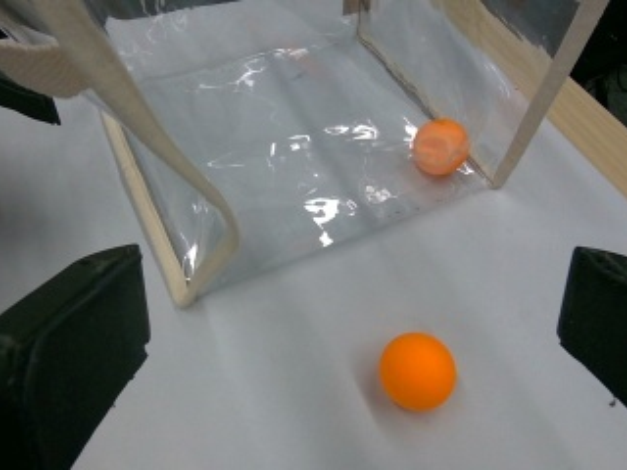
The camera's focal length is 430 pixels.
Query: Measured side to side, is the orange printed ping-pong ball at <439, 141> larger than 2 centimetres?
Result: Yes.
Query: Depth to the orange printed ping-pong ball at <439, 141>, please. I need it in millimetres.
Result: The camera is 293 millimetres from the orange printed ping-pong ball at <439, 141>.
